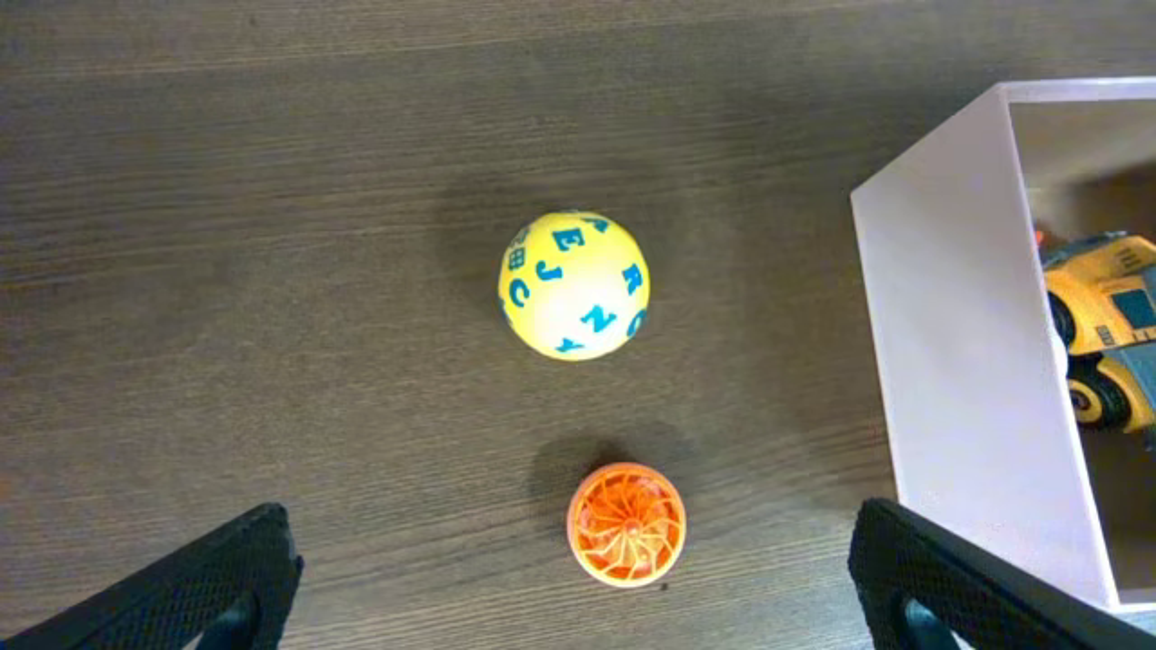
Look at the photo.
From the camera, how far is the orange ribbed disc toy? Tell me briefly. Roughly 25.2 centimetres from the viewpoint.
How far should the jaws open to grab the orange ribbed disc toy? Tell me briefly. Close to 5.1 centimetres.
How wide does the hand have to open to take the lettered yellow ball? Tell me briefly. 6.3 centimetres
